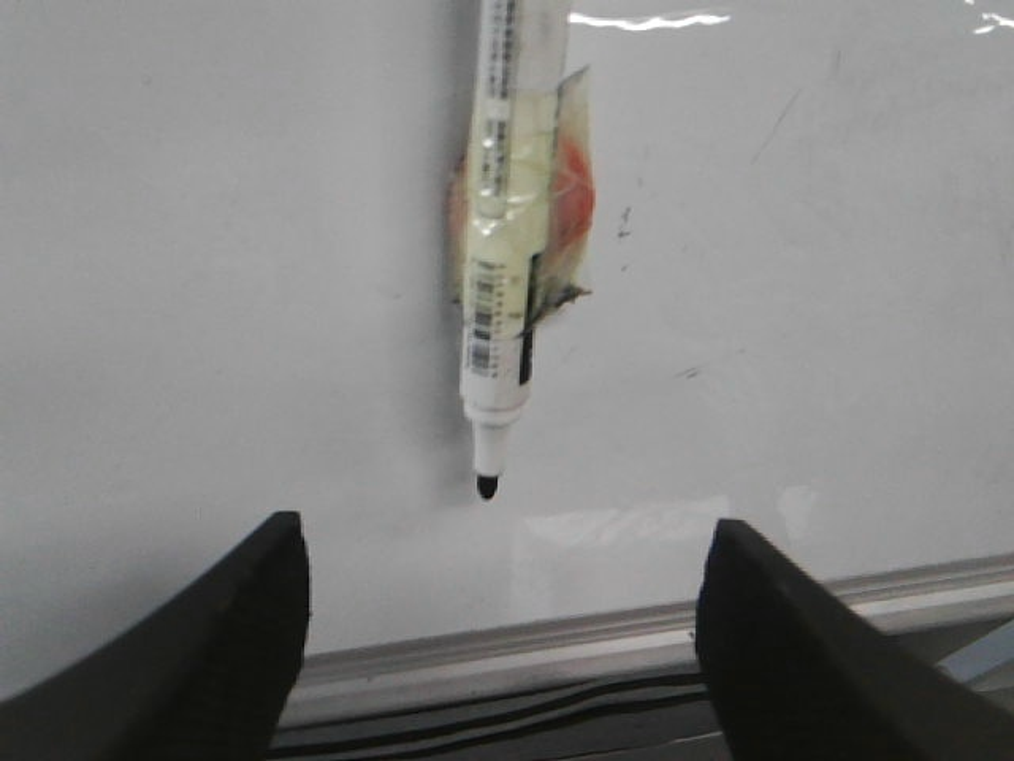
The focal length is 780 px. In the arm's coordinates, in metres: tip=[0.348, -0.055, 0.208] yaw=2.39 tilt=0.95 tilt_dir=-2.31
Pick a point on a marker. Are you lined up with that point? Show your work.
Marker: at (523, 32)
Going straight down, the gripper lands at: (491, 710)
Error right in the image ≈ 0.000 m
Error up in the image ≈ 0.085 m
Image right, in the arm's axes = (cos(yaw), sin(yaw)) = (cos(2.39), sin(2.39)) = (-0.731, 0.683)
Image up, in the arm's axes = (-sin(yaw), cos(yaw)) = (-0.683, -0.731)
Move = error right · image right + error up · image up = 0.000 · (-0.731, 0.683) + 0.085 · (-0.683, -0.731) = (-0.058, -0.062) m
Goal = tip + move = (0.348, -0.055) + (-0.058, -0.062) = (0.290, -0.117) m
Length of the move = √((-0.058)² + (-0.062)²) = 0.085 m
Lined up (within 0.02 m)? 0.085 ≥ 0.02, so no
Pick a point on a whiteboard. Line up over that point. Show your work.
Whiteboard: at (230, 321)
Going straight down, the gripper lands at: (491, 710)
Error right in the image ≈ -0.059 m
Error up in the image ≈ 0.061 m
Image right, in the arm's axes = (cos(yaw), sin(yaw)) = (cos(2.39), sin(2.39)) = (-0.731, 0.683)
Image up, in the arm's axes = (-sin(yaw), cos(yaw)) = (-0.683, -0.731)
Move = error right · image right + error up · image up = -0.059 · (-0.731, 0.683) + 0.061 · (-0.683, -0.731) = (0.001, -0.085) m
Goal = tip + move = (0.348, -0.055) + (0.001, -0.085) = (0.349, -0.140) m
Length of the move = √(0.001² + (-0.085)²) = 0.085 m
Lined up already (within 0.02 m)? 0.085 ≥ 0.02, so no
